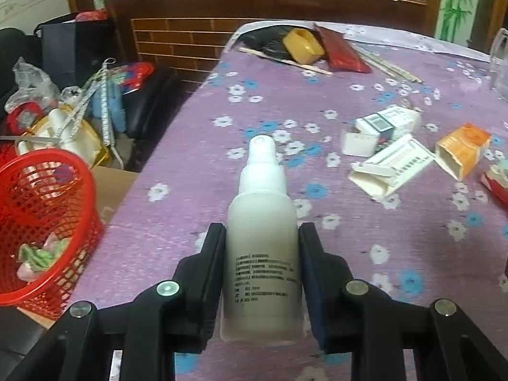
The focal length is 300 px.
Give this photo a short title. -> Gripper at a Flowered Tabletop
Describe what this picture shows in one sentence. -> A black gripper is positioned around a white plastic bottle above a purple flowered tabletop with small boxes and other items on it, while a red basket sits to the left.
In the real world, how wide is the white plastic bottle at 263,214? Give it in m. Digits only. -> 0.027
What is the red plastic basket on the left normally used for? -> Holding or carrying small items
